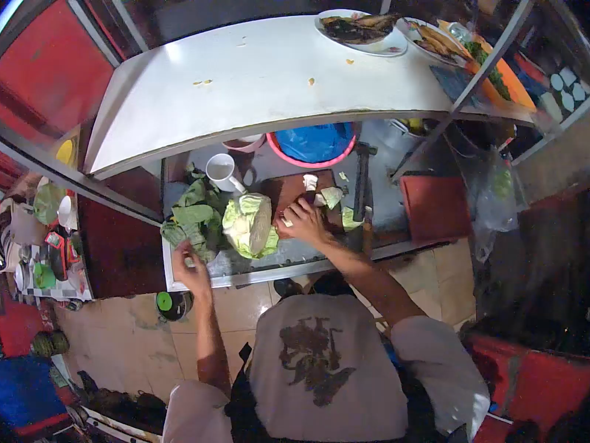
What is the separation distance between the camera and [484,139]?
0.552 metres

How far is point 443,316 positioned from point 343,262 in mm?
1477

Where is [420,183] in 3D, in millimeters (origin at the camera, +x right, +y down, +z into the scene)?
(390, -115, 622)

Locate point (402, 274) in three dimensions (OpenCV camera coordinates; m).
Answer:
(0.789, 0.392, 1.502)

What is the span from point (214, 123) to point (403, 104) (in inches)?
12.60

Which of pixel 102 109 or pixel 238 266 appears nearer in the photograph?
pixel 102 109

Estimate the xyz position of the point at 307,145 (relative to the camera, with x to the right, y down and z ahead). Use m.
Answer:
(0.033, -0.192, 0.553)

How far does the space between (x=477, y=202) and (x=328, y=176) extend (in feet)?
1.702

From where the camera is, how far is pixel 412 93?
13.17 inches

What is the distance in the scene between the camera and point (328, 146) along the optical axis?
0.572 meters

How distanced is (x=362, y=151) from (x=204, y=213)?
503 mm

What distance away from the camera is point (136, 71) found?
0.350 metres

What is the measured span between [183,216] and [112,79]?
42.5 cm

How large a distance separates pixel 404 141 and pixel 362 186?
264 millimetres

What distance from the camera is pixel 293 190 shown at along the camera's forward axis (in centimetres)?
62.3

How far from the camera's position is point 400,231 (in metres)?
0.619

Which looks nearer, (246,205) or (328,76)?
(328,76)

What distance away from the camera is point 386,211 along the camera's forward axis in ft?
2.040

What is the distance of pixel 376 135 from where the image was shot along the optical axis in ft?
2.246

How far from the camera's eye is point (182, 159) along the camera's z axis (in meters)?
0.669
